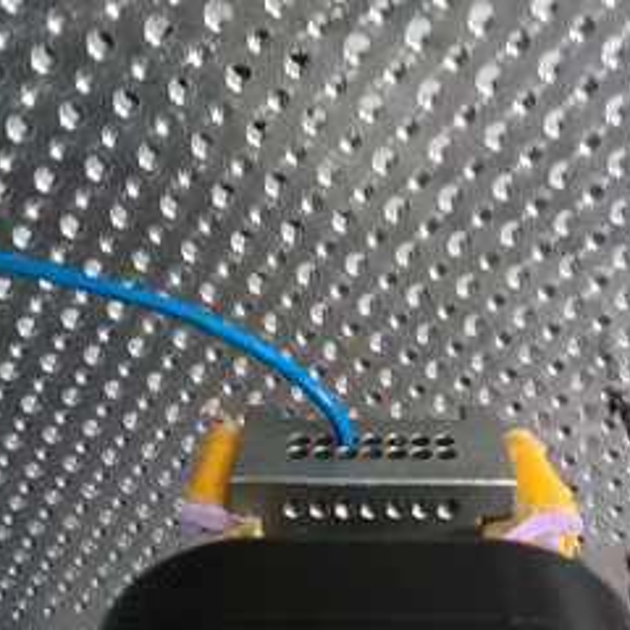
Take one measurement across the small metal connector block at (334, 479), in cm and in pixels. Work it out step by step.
Real size ≈ 4.0 cm
Endpoints: (232, 479), (513, 479)
Size in the image = 513 - 232 = 281 px
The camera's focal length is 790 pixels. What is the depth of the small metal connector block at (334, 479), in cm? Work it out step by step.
Distance = focal length · real size / size in the image = 790 · 4.0 / 281 = 11.2 cm
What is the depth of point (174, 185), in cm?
28.7
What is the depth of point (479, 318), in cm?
32.2
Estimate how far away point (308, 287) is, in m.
0.313
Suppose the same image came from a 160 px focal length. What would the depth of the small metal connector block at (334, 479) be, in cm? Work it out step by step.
Distance = focal length · real size / size in the image = 160 · 4.0 / 281 = 2.3 cm
